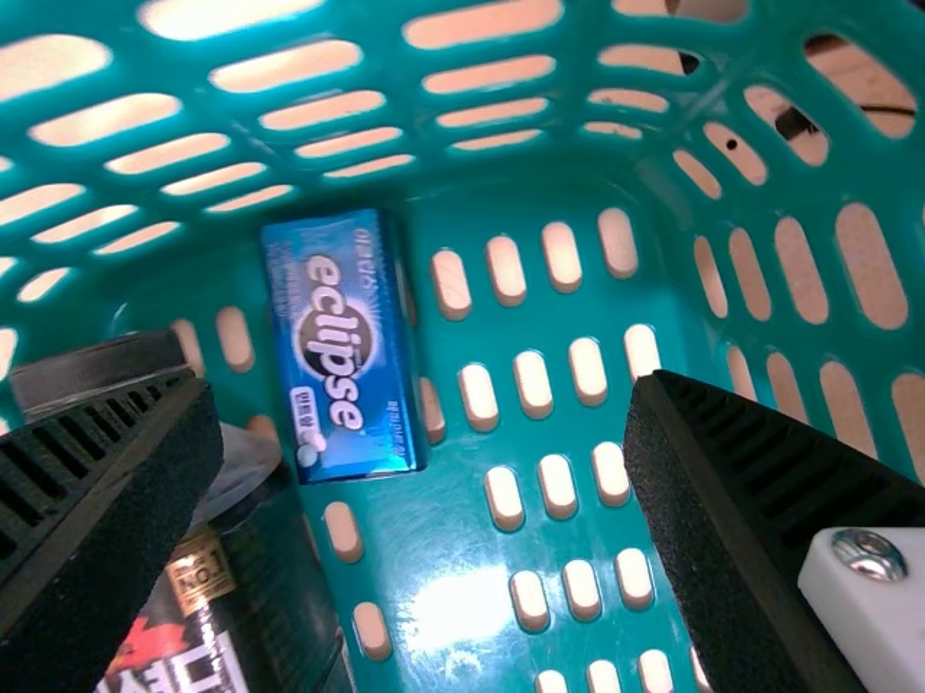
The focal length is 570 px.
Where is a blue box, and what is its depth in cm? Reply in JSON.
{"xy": [338, 324], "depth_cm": 16.2}
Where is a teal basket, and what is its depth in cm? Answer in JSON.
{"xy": [593, 133], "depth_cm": 14.8}
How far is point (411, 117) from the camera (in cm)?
12.5
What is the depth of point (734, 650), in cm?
7.0
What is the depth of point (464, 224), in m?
0.180
